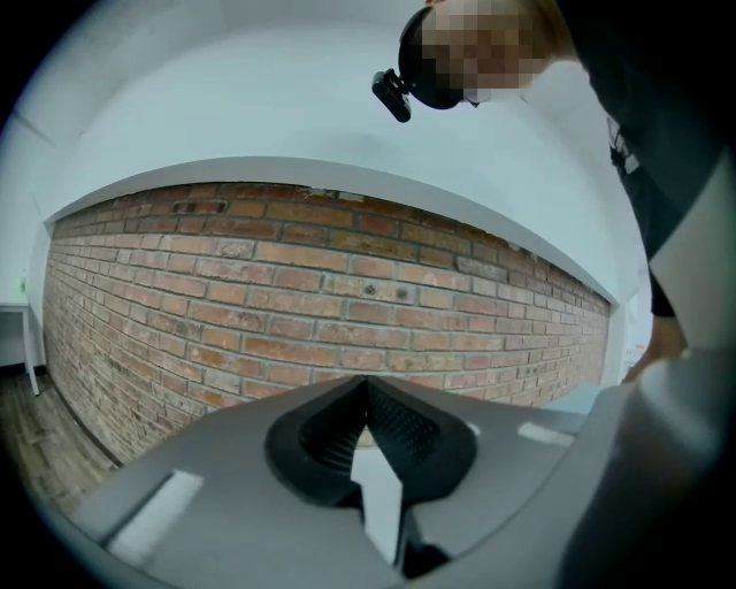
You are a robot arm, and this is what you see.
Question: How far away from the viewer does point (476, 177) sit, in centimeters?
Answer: Looks like 33.8 centimeters.

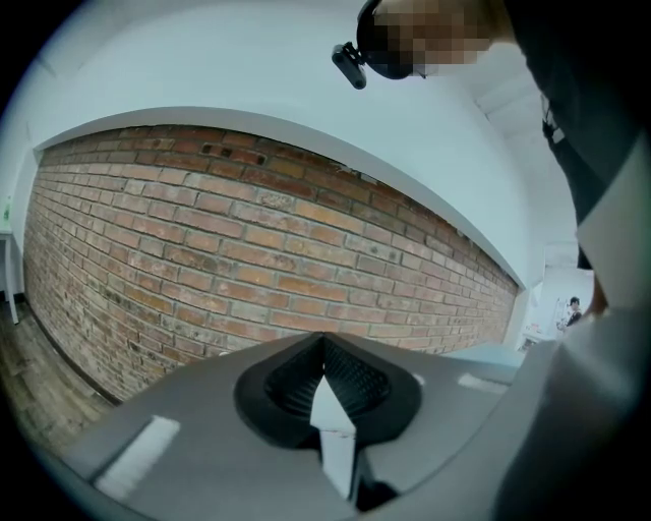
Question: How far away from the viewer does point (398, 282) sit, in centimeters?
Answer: Looks like 54.6 centimeters.

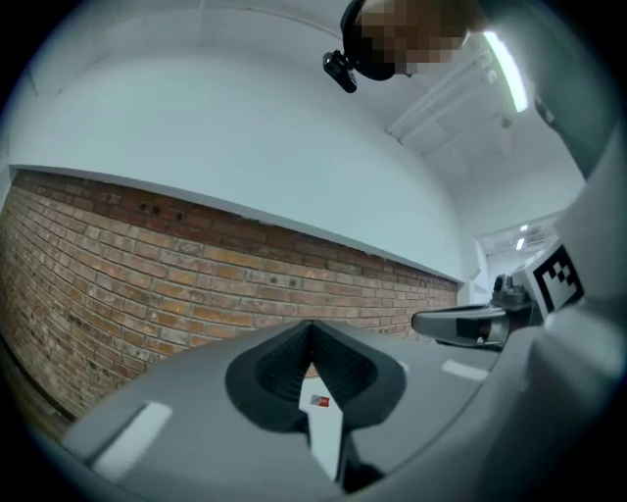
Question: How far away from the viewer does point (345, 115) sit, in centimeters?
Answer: Looks like 91.0 centimeters.

